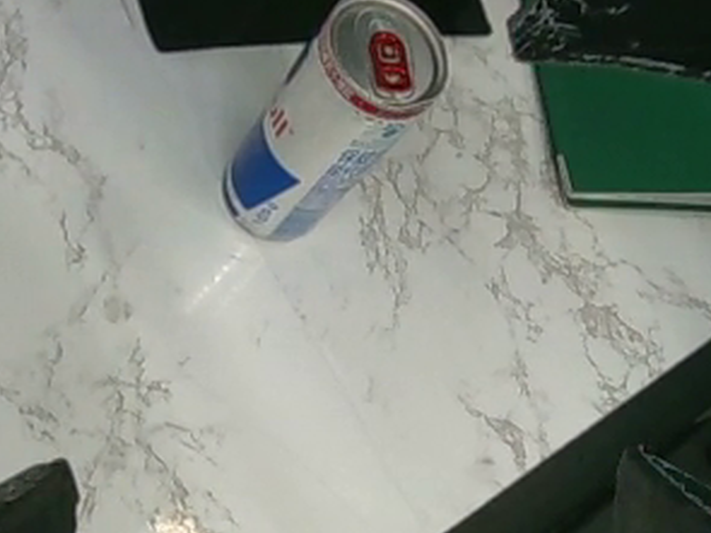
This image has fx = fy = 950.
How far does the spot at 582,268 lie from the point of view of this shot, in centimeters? 55.1 cm.
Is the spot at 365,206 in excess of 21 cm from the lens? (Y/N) Y.
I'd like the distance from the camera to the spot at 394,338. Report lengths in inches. 19.0 in.
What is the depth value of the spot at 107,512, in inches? 15.4 in.
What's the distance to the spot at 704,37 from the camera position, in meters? 0.247 m.
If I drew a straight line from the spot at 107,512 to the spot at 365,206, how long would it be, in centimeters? 20.7 cm.
